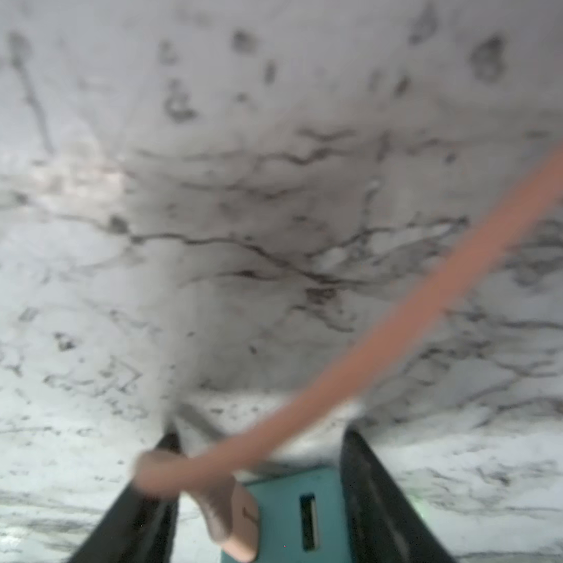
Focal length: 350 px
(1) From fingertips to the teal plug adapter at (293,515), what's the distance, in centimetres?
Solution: Approx. 1.8cm
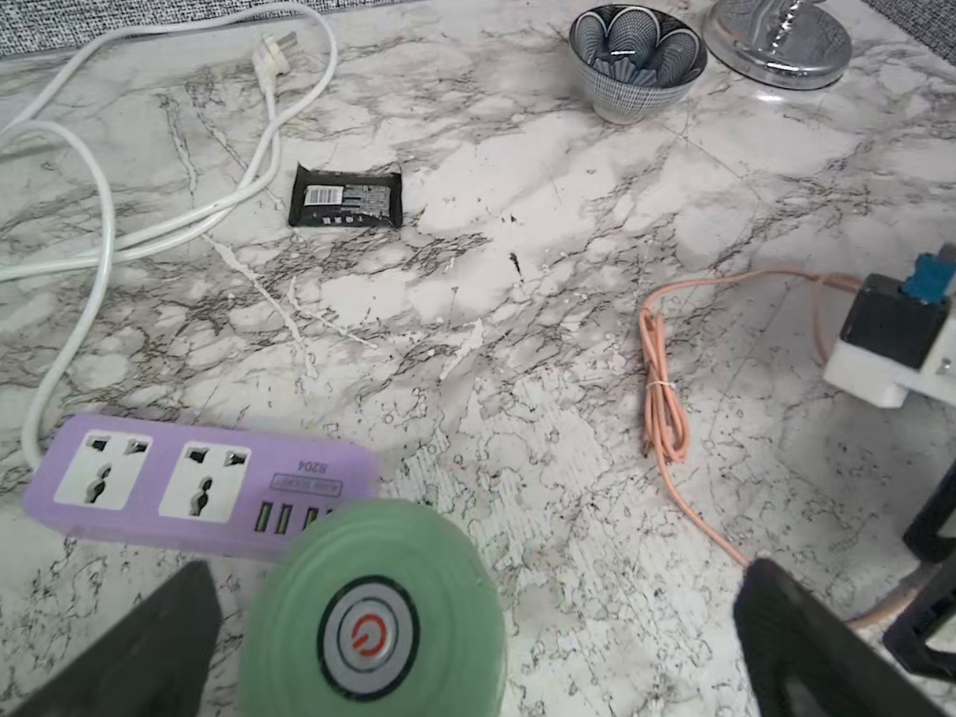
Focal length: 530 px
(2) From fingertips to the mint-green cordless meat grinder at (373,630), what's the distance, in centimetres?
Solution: Approx. 7.1cm
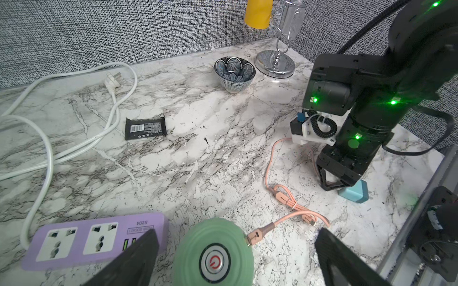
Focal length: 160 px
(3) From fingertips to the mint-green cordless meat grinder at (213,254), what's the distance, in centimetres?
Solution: Approx. 7.0cm
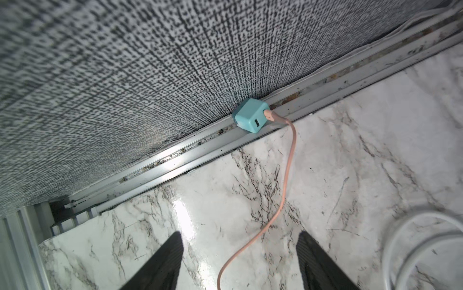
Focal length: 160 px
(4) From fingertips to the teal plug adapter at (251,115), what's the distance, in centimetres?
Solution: Approx. 15.1cm
